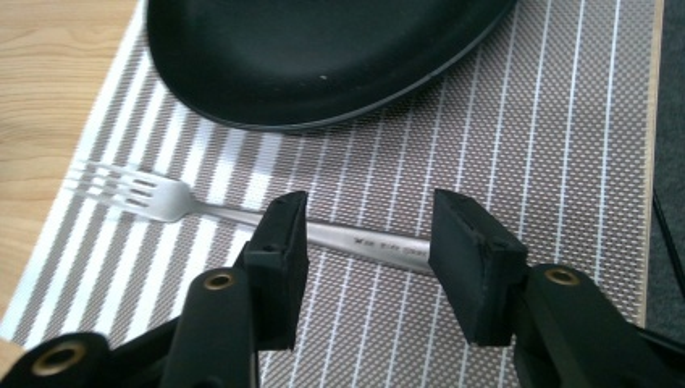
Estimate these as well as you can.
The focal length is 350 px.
How far is the point at x=146, y=125 to the point at x=424, y=364, in cm?
Answer:
About 20.3 cm
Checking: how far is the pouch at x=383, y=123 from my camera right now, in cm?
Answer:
I don't see any pouch in this image.
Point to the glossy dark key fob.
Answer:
This photo doesn't show any glossy dark key fob.
Determine the distance from the point at x=613, y=26 to the point at x=291, y=115. I need it in cm.
Answer:
About 13.9 cm
